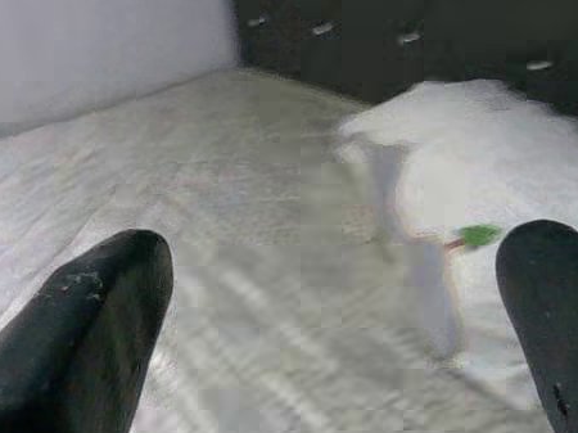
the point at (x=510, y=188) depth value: 560 mm
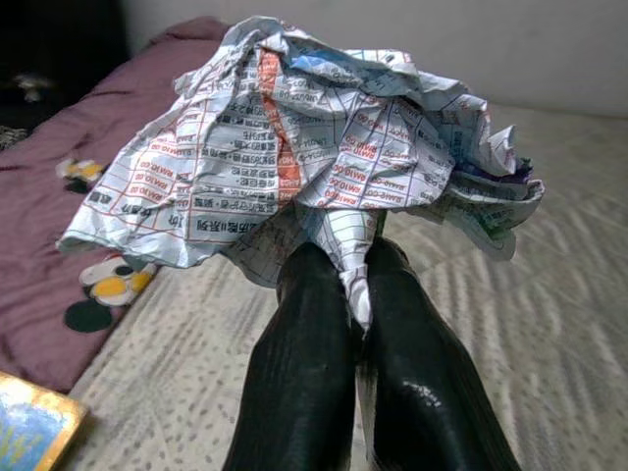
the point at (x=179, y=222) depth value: 92 mm
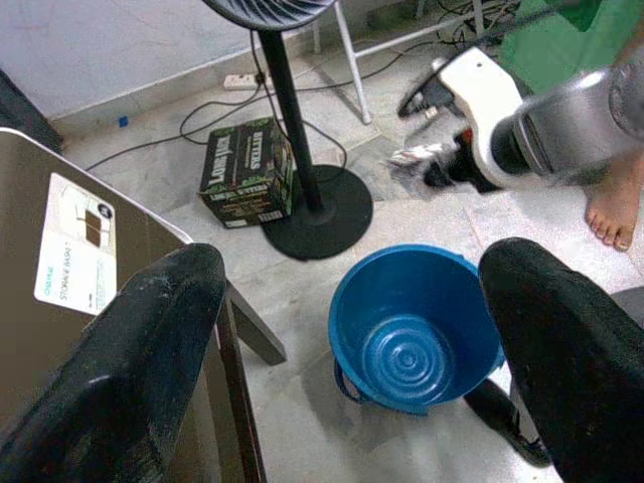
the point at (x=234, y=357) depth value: 427 mm
